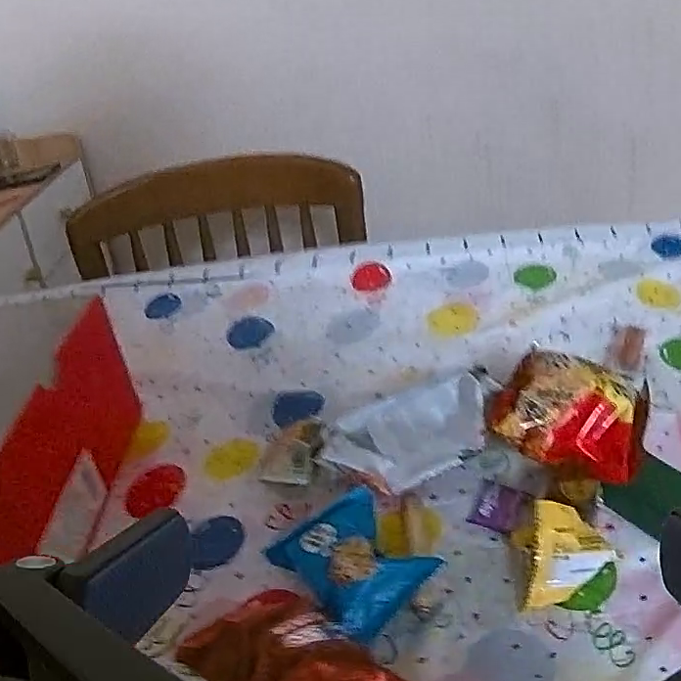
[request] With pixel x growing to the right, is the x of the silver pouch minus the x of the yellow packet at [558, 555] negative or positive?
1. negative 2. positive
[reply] 1.
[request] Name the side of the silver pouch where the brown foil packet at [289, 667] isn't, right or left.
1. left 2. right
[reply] 2.
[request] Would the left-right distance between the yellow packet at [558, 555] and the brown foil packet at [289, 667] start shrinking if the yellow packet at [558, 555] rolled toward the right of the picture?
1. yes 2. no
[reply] 2.
